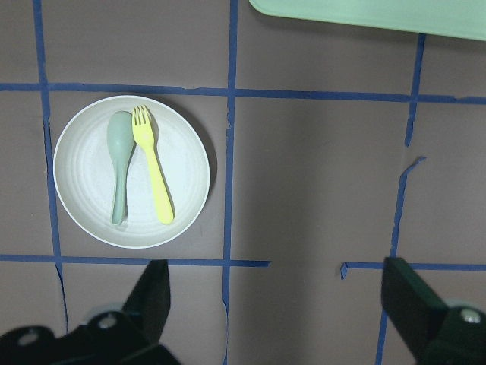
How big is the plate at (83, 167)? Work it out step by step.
True size ≈ 19.7 cm
Edges: (54, 171), (209, 171)
Size in the image = 209 - 54 = 155 px
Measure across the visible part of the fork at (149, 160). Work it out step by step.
True size ≈ 15.8 cm
Edges: (137, 107), (165, 223)
Size in the image = √((165 - 137)² + (223 - 107)²) = 119 px
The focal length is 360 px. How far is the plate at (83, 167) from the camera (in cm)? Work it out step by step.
Depth = focal length × true size / size in the image = 360 × 19.7 / 155 = 45.8 cm
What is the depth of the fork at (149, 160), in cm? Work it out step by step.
Depth = focal length × true size / size in the image = 360 × 15.8 / 119 = 47.8 cm
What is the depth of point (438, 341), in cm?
8.7
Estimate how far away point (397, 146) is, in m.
0.478
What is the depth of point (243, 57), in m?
0.449
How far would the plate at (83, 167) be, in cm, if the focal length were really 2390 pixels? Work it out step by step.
Depth = focal length × true size / size in the image = 2390 × 19.7 / 155 = 303.8 cm
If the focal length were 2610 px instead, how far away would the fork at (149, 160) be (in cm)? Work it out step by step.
Depth = focal length × true size / size in the image = 2610 × 15.8 / 119 = 346.5 cm
